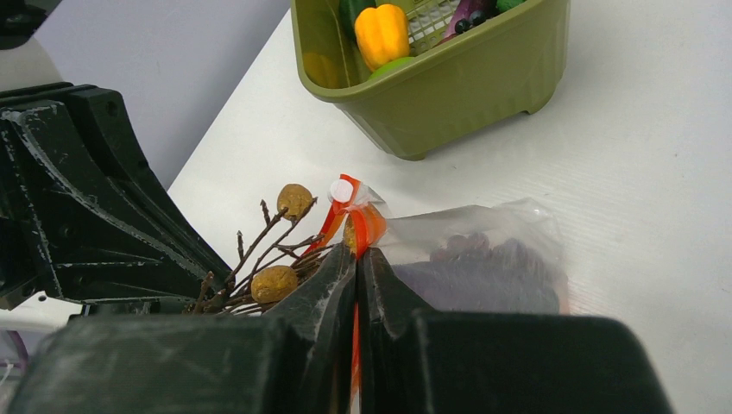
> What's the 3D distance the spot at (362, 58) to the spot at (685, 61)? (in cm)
39.0
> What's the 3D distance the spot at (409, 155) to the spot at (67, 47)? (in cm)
55.5
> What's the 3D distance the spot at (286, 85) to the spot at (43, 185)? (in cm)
54.6
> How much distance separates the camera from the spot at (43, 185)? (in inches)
6.5
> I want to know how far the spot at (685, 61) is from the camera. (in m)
0.376
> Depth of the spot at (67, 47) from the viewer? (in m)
0.567
